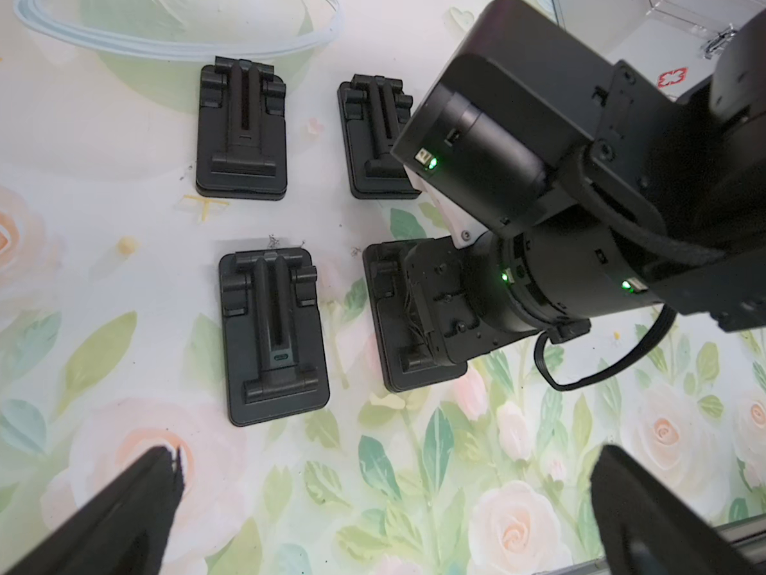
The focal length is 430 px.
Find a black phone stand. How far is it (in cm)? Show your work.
Pixel: (268, 281)
Edge pixels: (224, 340), (321, 332)
Apparent size = √((321 − 224)² + (340 − 332)²) = 97 px
Actual size ≈ 6.7 cm
Depth = focal length × actual size ÷ apparent size = 430 × 6.7 ÷ 97 = 29.7 cm
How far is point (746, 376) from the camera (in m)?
0.49
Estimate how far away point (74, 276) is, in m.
0.29
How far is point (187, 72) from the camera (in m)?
0.37
